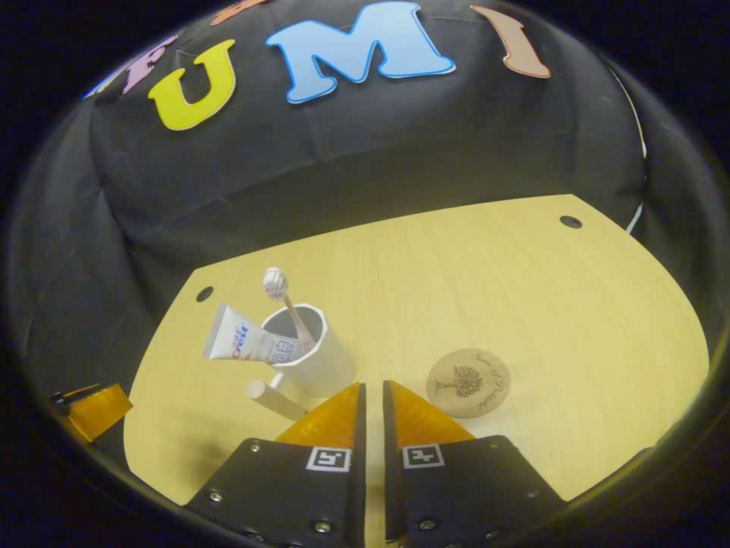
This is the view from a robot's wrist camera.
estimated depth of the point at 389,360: 26.4 cm
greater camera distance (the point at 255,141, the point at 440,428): the point at 255,141
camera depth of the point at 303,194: 50.3 cm
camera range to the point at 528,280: 29.4 cm
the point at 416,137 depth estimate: 40.4 cm
